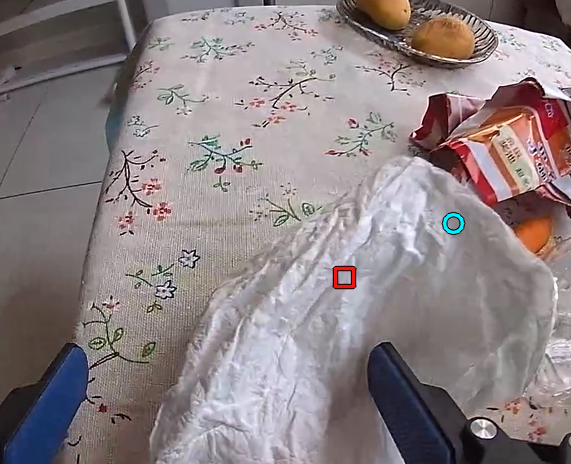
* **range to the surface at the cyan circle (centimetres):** 11.1
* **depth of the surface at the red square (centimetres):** 10.8
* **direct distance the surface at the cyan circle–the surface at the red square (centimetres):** 3.8
